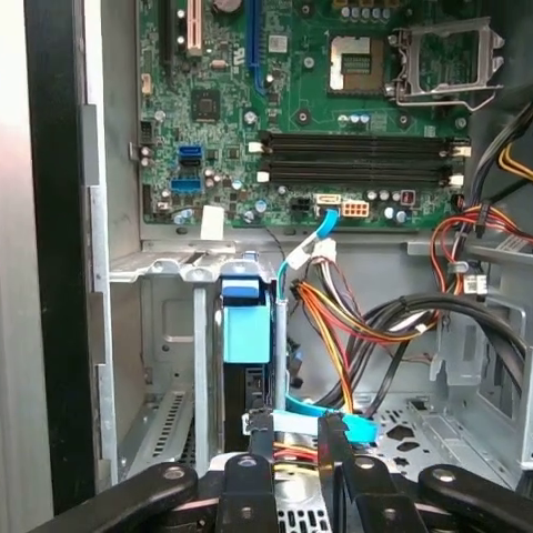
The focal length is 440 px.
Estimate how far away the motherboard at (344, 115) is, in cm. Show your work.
Actual size: about 24.4 cm
Endpoints: (141, 115), (468, 115)
Apparent size = 468 - 141 = 327 px
Distance = focal length * actual size / apparent size = 440 * 24.4 / 327 = 32.8 cm
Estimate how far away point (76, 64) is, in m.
0.169
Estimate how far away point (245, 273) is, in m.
0.197
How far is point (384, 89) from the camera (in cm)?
32.3
